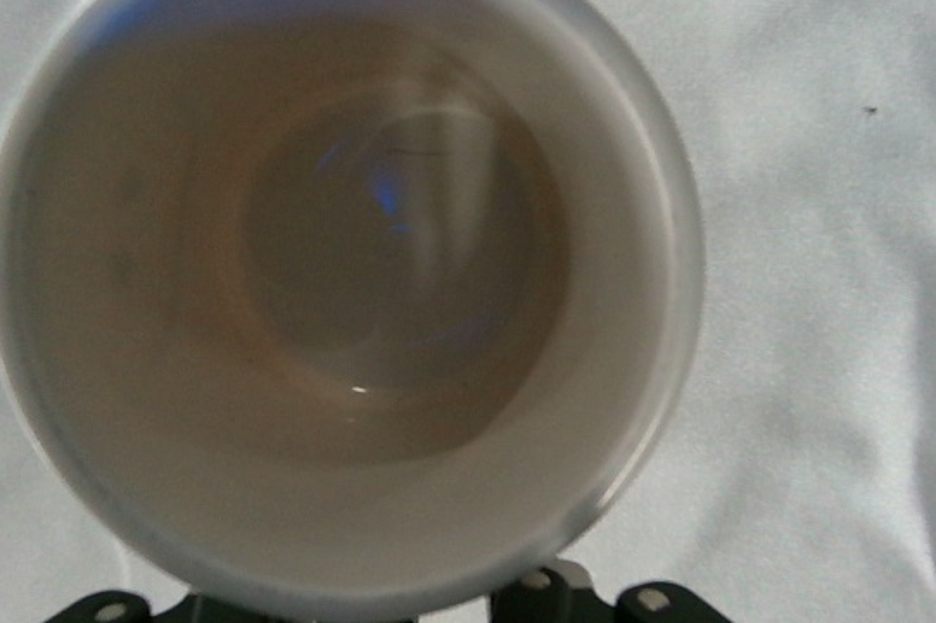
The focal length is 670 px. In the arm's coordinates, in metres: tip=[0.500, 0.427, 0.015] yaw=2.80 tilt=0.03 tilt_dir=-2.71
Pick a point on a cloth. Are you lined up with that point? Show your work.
Cloth: at (805, 6)
Going straight down, the gripper lands at: (402, 523)
Offset right in the image ≈ 0.105 m
Offset up in the image ≈ 0.126 m
Image right, in the arm's axes = (cos(yaw), sin(yaw)) = (cos(2.80), sin(2.80)) = (-0.942, 0.335)
Image up, in the arm's axes = (-sin(yaw), cos(yaw)) = (-0.335, -0.942)
Move = offset right × image right + offset up × image up = 0.105 × (-0.942, 0.335) + 0.126 × (-0.335, -0.942) = (-0.141, -0.084) m
Goal = tip + move = (0.500, 0.427) + (-0.141, -0.084) = (0.359, 0.343) m
Distance to move = √((-0.141)² + (-0.084)²) = 0.164 m
Lined up (within 0.02 m)? 0.164 ≥ 0.02, so no
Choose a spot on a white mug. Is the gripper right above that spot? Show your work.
White mug: at (344, 239)
Going straight down, the gripper lands at: (402, 523)
Offset right in the image ≈ -0.013 m
Offset up in the image ≈ 0.070 m
Image right, in the arm's axes = (cos(yaw), sin(yaw)) = (cos(2.80), sin(2.80)) = (-0.942, 0.335)
Image up, in the arm's axes = (-sin(yaw), cos(yaw)) = (-0.335, -0.942)
Move = offset right × image right + offset up × image up = -0.013 × (-0.942, 0.335) + 0.070 × (-0.335, -0.942) = (-0.011, -0.070) m
Goal = tip + move = (0.500, 0.427) + (-0.011, -0.070) = (0.489, 0.357) m
Distance to move = √((-0.011)² + (-0.070)²) = 0.071 m
Lined up (within 0.02 m)? 0.071 ≥ 0.02, so no
